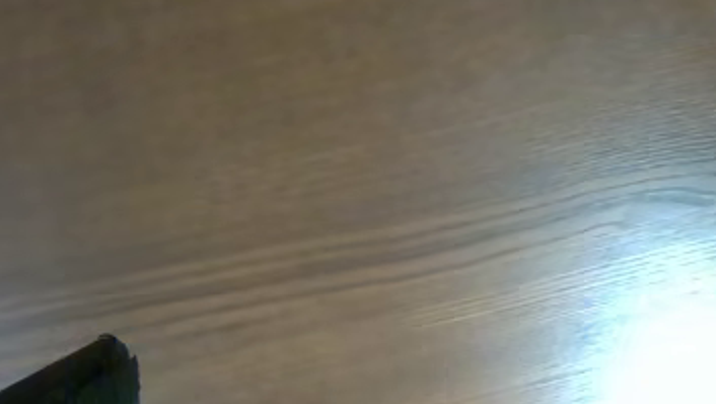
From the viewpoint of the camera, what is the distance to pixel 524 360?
0.335 m

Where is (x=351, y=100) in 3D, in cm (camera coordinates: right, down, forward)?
(-0.2, -4.6, 30.1)

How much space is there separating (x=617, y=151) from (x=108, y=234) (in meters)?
0.241

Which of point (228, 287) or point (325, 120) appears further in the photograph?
point (228, 287)

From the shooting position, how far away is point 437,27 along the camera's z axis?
0.292m

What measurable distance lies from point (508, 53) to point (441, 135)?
49mm

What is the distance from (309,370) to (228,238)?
0.077 meters

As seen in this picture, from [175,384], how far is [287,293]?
0.228 ft

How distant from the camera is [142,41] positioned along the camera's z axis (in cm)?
29.5

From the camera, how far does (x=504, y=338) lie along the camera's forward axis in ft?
1.089

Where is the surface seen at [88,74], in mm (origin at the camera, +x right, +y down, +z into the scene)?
(-115, -56, 298)

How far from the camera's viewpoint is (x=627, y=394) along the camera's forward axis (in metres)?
0.341

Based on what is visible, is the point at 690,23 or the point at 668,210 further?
the point at 668,210

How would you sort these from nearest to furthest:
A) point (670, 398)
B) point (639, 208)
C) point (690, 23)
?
1. point (690, 23)
2. point (639, 208)
3. point (670, 398)

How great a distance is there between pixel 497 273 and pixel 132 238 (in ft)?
0.561

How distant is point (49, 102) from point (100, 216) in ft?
0.178

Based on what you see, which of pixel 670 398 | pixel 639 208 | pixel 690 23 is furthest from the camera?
pixel 670 398

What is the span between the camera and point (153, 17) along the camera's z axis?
29.2cm

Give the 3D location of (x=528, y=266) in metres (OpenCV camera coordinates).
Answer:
(0.085, 0.032, 0.322)

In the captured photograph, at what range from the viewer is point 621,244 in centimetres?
31.9

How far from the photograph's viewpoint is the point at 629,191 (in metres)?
0.312

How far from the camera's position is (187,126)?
304 millimetres
